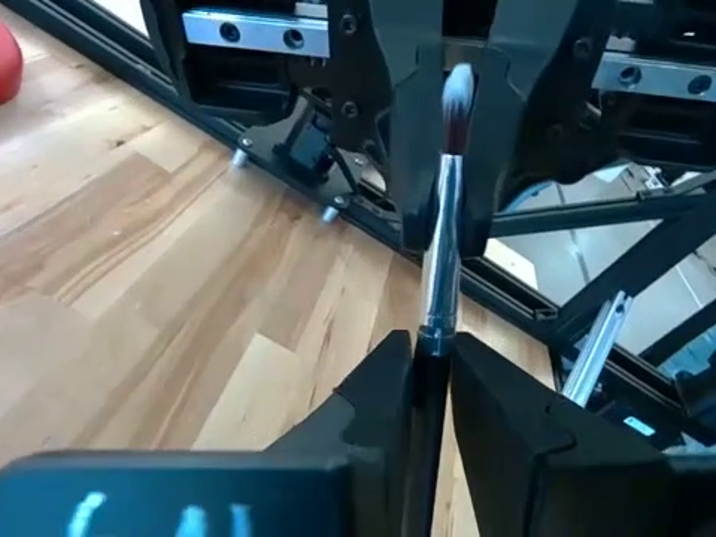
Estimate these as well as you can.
Between the spot at (x=221, y=294) and the slim brush at (x=439, y=223), the greater distance from the camera belongs to the spot at (x=221, y=294).
The spot at (x=549, y=340) has a depth from the camera of 56.3 centimeters.
From the lens, the spot at (x=57, y=191) is about 36.2 centimeters away.
Between the spot at (x=521, y=60) and the spot at (x=683, y=404), the one lying at greater depth is the spot at (x=683, y=404).
Of the spot at (x=49, y=421) and the spot at (x=209, y=315), the one with the larger depth is the spot at (x=209, y=315).
Going straight from the slim brush at (x=439, y=223) to the spot at (x=221, y=294) covers 30.3 centimeters.
